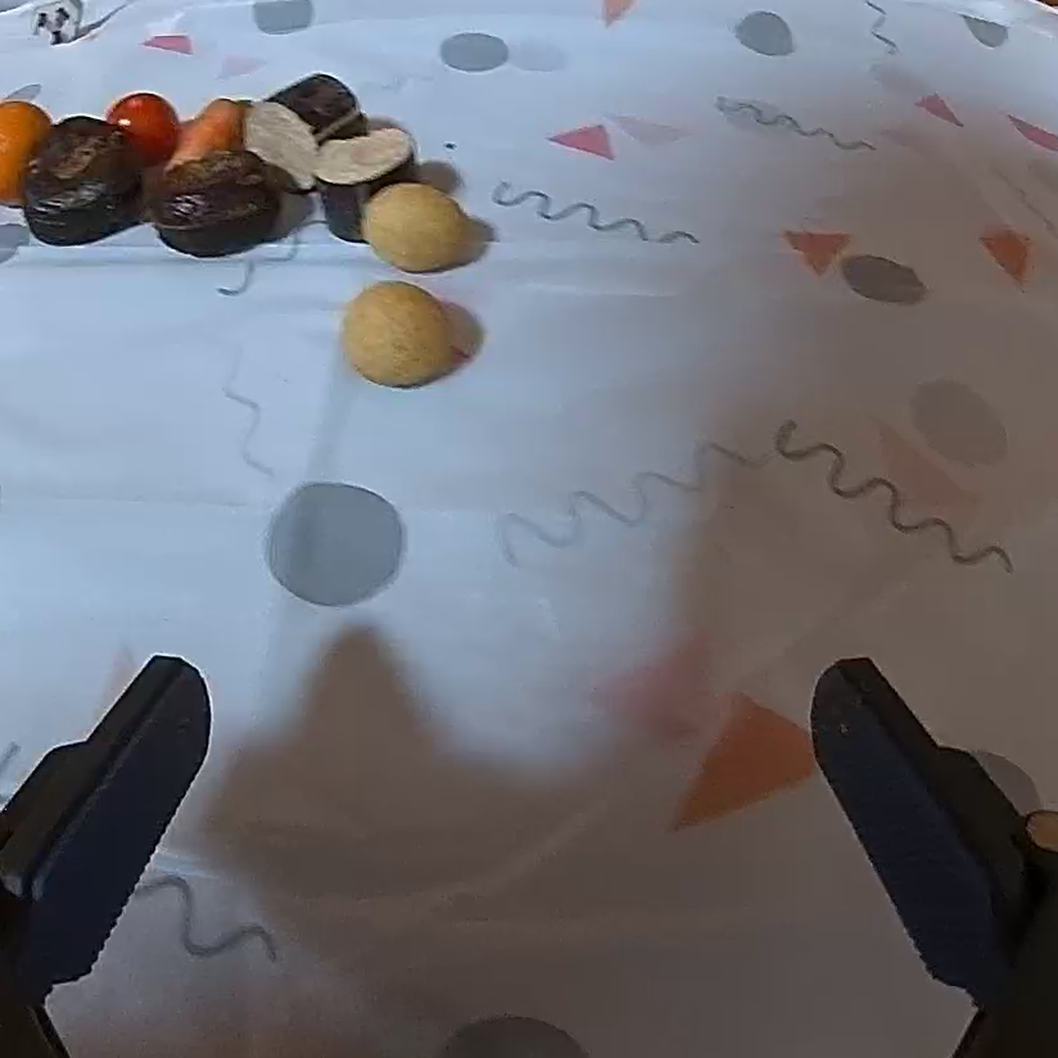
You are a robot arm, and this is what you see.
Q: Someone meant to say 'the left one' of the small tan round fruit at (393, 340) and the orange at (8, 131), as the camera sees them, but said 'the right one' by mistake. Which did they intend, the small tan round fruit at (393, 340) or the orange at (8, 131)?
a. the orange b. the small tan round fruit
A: a.
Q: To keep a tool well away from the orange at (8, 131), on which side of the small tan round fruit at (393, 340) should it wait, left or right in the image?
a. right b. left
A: a.
